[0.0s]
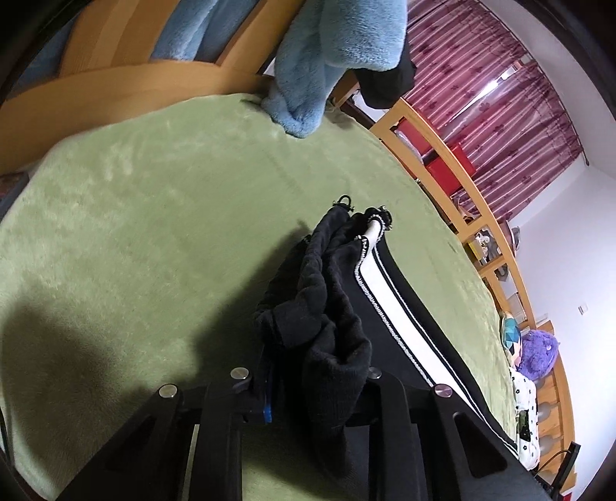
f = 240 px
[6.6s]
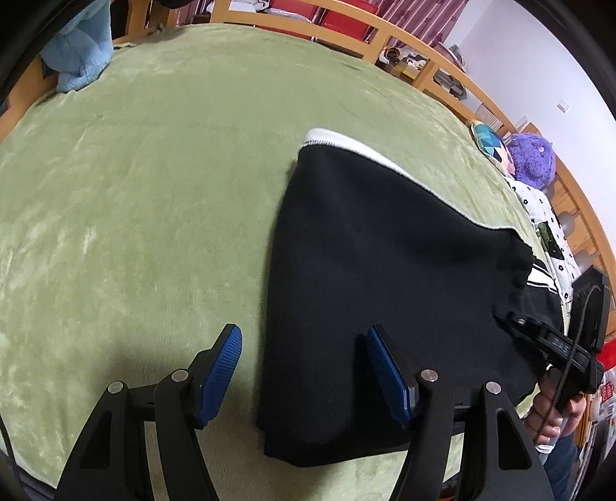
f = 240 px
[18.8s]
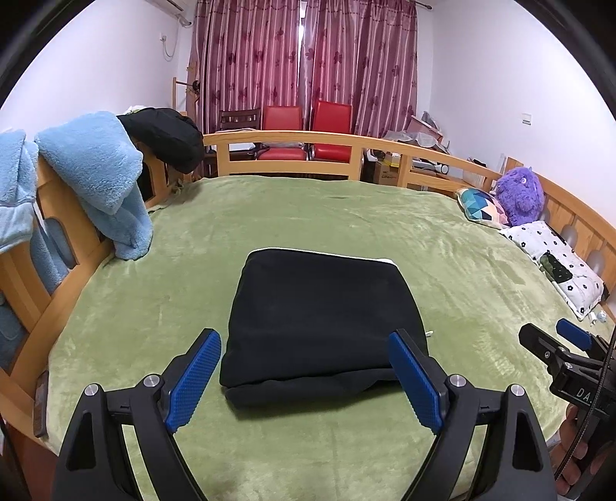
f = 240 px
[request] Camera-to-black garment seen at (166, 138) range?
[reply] approximately 631 mm
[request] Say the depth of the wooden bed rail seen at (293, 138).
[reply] approximately 1003 mm
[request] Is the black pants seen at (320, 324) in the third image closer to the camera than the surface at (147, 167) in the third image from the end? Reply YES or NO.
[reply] NO
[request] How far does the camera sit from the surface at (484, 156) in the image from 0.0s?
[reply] approximately 1637 mm
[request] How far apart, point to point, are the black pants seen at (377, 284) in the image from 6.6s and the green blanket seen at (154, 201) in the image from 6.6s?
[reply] approximately 184 mm
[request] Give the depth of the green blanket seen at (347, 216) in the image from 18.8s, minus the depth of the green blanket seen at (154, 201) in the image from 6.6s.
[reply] 676 mm
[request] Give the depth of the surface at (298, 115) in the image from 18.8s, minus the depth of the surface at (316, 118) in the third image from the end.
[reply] 1522 mm
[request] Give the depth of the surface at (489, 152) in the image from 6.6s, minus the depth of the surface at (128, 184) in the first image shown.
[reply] 610 mm
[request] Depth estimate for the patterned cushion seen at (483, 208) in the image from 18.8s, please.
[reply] approximately 939 mm
